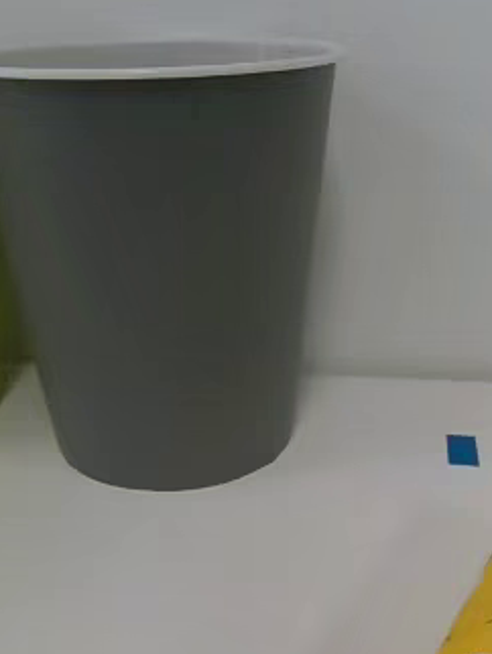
1. Report the depth value at the point at (x=297, y=644). In metres, please.
The depth is 0.346 m.
2. From the camera, how far is the point at (x=188, y=96)? In metres, please.
Estimated at 0.361 m.
3. what is distance of the point at (x=125, y=206) to the camera
In metres, please.
Roughly 0.384 m from the viewpoint.
4. Could you estimate how far the point at (x=326, y=9) is from the camera? In metres, please.
About 0.521 m from the camera.
5. how far past the point at (x=62, y=147) is the point at (x=458, y=474), depth-wise
In metres, please.
It's 0.104 m farther away.
